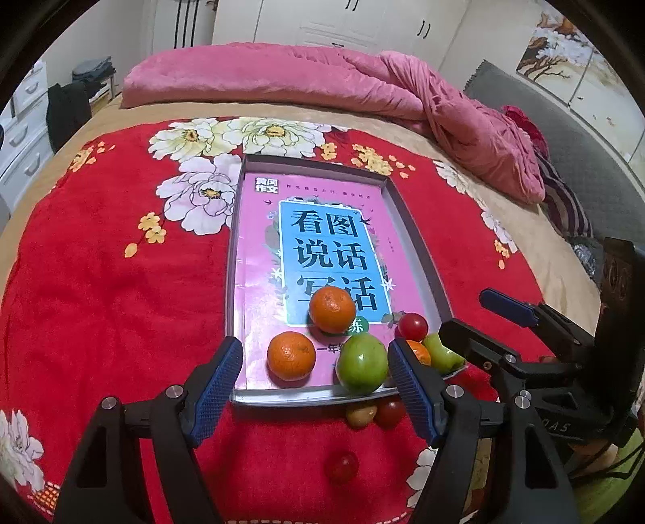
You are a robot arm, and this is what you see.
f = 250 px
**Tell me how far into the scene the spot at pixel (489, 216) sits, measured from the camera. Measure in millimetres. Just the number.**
443

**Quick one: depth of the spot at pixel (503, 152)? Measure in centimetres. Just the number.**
51.1

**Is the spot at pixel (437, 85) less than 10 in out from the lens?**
no

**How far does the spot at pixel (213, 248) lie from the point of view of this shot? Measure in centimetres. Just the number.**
24.8

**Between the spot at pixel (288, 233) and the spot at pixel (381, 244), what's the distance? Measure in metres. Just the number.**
0.122

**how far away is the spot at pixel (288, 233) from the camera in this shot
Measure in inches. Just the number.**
11.2

